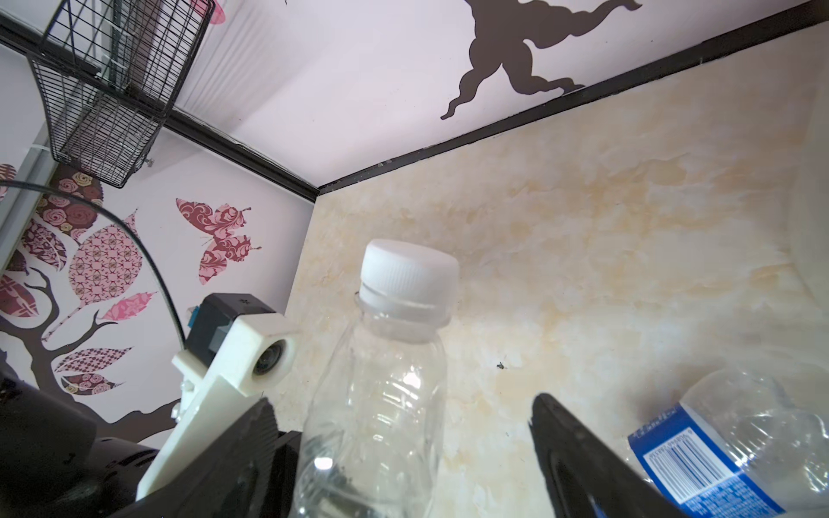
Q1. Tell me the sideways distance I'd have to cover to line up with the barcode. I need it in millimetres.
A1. Should be 172 mm to the right.

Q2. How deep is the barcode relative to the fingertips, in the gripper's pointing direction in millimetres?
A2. Roughly 35 mm.

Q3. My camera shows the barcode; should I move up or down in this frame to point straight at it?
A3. Move down in the image.

